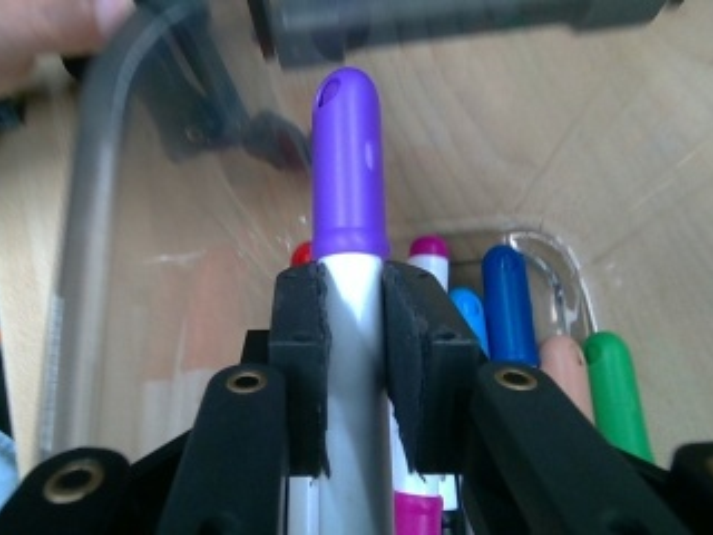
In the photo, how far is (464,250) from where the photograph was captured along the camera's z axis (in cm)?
21.3

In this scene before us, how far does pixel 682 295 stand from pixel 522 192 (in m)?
0.074

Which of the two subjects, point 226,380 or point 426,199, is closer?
point 226,380

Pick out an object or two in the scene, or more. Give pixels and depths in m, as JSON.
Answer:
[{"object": "marker", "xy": [348, 168], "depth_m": 0.113}]

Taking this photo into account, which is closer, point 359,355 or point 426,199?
point 359,355

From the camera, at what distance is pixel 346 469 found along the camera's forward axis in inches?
3.49

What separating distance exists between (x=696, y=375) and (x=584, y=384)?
0.052 m

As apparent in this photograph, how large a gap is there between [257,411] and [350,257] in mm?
48

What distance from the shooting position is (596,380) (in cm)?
18.0

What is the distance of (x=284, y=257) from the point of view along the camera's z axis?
0.215 meters

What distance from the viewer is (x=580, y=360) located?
182 mm

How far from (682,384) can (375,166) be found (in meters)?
0.159

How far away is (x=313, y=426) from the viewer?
7.7 cm

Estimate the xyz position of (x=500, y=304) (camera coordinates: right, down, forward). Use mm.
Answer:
(53, 14, 186)

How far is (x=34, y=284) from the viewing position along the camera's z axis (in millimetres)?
216

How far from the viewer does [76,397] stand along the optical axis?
75 millimetres

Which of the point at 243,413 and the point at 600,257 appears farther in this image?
the point at 600,257

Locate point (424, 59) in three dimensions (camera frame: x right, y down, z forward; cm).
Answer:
(3.3, -10.3, 24.3)
